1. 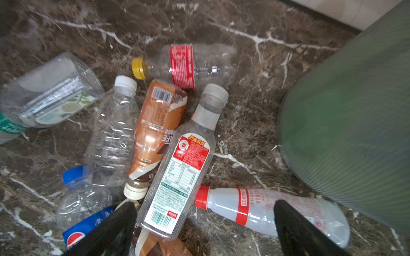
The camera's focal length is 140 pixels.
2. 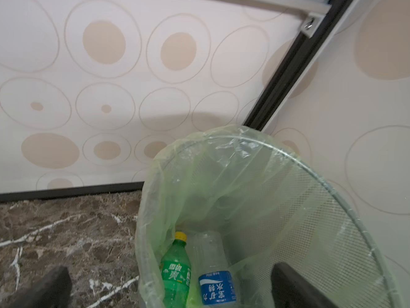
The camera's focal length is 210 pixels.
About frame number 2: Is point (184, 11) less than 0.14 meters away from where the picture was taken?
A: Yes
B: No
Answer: B
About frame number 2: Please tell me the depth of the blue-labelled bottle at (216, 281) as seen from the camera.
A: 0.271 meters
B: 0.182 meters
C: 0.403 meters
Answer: C
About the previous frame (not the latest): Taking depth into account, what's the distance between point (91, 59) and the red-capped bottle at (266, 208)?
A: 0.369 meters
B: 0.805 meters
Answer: A
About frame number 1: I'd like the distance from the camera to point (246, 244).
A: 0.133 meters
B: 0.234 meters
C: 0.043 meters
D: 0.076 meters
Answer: B
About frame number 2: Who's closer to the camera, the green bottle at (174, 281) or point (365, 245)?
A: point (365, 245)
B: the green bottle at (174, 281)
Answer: A
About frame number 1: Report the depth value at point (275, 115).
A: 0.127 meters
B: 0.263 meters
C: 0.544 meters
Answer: B
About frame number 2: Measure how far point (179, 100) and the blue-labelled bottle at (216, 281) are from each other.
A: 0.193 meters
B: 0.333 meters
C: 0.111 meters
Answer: B
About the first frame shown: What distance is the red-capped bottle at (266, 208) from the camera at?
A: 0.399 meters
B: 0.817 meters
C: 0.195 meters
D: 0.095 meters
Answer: C
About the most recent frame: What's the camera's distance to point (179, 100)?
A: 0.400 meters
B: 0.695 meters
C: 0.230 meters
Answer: A
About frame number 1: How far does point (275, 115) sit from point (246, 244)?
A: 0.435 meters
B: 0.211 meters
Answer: B
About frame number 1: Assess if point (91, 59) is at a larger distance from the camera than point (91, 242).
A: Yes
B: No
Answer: A
